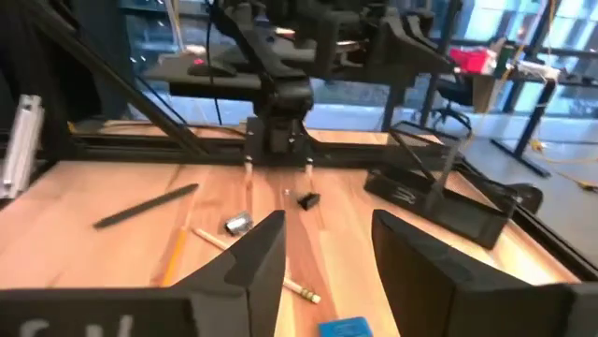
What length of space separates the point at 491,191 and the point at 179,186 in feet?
1.660

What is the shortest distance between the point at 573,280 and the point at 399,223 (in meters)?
0.427

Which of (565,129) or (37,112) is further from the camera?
(565,129)

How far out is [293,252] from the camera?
1.206 feet

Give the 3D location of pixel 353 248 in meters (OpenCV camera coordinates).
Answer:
(0.061, 0.101, 0.384)

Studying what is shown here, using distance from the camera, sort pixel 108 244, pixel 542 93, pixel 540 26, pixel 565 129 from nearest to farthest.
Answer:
pixel 108 244 < pixel 542 93 < pixel 540 26 < pixel 565 129

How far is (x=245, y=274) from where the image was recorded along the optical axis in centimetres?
6.2

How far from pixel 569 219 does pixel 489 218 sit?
216.6 cm

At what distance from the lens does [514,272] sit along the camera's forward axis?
37.1 cm

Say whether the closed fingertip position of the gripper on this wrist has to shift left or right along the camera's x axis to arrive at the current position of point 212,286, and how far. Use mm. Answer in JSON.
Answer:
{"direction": "left", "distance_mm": 28}

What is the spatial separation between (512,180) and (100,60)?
9.228ft

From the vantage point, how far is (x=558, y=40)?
3460mm

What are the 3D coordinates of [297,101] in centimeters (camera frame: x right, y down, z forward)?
(-1.2, -10.7, 48.6)

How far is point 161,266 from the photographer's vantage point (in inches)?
12.97

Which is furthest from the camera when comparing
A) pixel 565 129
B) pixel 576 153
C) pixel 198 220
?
pixel 565 129

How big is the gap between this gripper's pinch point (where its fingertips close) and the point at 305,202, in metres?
0.336

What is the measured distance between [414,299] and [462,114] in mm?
3763

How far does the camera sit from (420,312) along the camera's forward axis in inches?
2.79

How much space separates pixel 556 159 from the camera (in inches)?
111.47

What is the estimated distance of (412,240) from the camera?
0.258 feet

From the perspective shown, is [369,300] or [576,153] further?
[576,153]

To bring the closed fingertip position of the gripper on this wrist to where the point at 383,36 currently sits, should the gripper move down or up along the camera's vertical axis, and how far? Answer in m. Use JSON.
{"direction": "up", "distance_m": 0.154}

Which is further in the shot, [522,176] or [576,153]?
[576,153]

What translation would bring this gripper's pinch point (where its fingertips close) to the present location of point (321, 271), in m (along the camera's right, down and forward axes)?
(0.008, 0.099, 0.236)

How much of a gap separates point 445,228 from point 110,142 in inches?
22.28

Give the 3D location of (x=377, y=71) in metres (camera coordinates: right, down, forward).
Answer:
(0.078, -0.105, 0.329)

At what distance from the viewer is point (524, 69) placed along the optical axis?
2.187 metres
